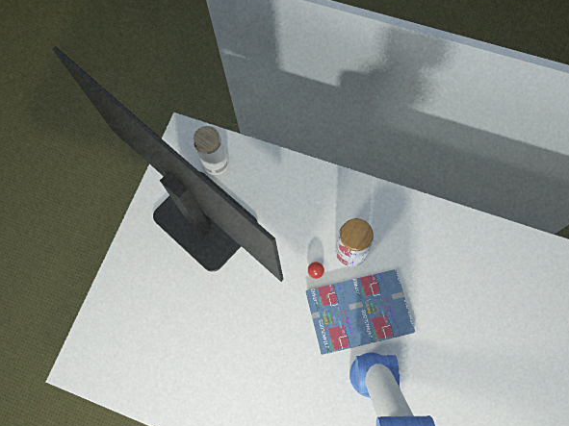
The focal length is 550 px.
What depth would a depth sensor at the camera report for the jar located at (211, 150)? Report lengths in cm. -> 123
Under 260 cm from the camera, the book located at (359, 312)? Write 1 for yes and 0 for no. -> 1
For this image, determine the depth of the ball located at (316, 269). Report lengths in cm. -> 124
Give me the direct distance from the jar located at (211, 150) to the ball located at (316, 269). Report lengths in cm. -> 36
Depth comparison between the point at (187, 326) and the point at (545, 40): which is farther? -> point at (545, 40)
